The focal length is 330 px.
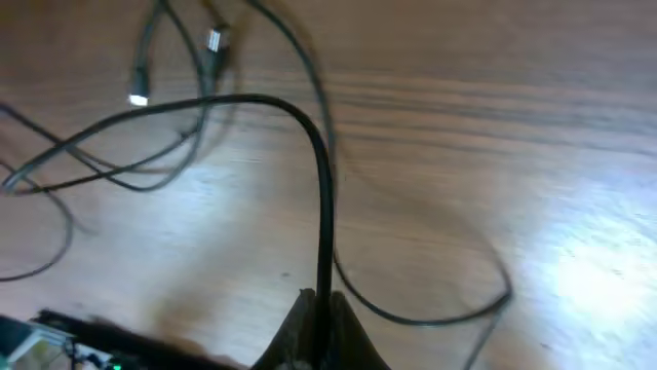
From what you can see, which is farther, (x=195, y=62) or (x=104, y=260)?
(x=104, y=260)

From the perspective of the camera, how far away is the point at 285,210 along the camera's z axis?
0.809 ft

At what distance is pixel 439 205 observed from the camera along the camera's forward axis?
0.20m

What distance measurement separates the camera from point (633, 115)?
0.489ft

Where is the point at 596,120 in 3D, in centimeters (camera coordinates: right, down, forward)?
(12.7, -3.0, 15.5)

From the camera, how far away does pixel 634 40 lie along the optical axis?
13.7 centimetres

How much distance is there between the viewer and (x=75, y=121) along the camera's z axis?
275 millimetres

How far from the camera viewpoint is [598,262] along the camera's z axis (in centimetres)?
18.8

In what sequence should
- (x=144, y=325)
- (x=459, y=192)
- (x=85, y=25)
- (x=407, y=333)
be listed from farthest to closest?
(x=144, y=325)
(x=407, y=333)
(x=85, y=25)
(x=459, y=192)

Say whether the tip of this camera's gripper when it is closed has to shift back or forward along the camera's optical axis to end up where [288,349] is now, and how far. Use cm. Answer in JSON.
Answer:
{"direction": "back", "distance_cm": 3.4}

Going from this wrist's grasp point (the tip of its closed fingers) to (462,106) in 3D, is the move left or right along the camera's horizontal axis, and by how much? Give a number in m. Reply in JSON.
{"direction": "right", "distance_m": 0.071}

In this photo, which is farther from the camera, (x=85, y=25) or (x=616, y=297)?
(x=85, y=25)

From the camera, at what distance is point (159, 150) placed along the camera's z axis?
25.9 cm

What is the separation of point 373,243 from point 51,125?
293mm

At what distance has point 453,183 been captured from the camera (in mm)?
193

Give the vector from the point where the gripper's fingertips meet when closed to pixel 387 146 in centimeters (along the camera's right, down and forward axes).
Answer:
(3.7, -5.7, 10.1)

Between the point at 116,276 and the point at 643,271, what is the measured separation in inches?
18.56

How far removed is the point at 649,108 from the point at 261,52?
0.627 feet

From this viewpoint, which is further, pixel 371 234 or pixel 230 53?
pixel 371 234

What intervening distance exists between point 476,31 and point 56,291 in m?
0.59

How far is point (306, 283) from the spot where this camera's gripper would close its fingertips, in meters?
0.19

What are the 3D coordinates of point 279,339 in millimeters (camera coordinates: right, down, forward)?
(-9, 30, 64)

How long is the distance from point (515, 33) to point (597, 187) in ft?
0.30

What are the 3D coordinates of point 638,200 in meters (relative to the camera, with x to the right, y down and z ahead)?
(0.157, 0.009, 0.166)

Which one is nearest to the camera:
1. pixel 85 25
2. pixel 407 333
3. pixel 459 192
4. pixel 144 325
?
pixel 459 192

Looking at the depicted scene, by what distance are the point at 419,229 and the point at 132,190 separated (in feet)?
0.81

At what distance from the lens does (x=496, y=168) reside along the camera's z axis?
0.593ft
